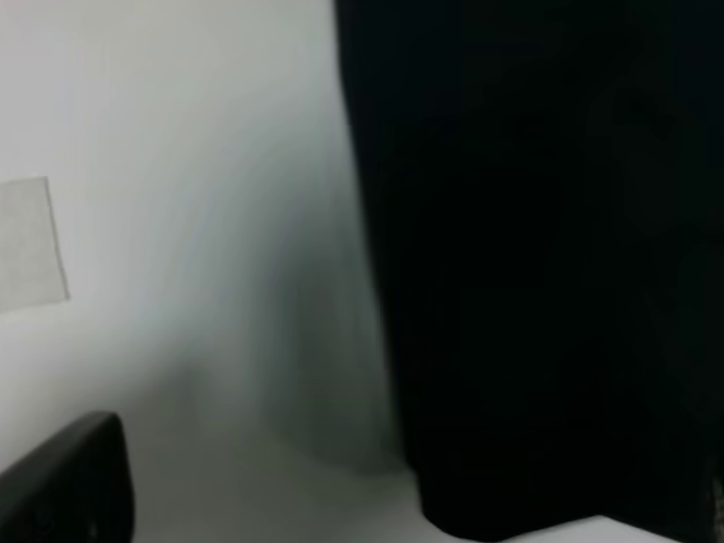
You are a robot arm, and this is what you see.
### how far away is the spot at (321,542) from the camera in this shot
Approx. 21.3 centimeters.

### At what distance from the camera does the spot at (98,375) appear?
Approx. 19.0 centimeters.

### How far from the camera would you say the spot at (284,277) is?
Approx. 21.2 centimeters.

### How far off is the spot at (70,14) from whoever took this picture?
Approx. 18.5 centimeters.

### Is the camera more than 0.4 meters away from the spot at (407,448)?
Nope.

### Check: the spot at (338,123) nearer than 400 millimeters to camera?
Yep.

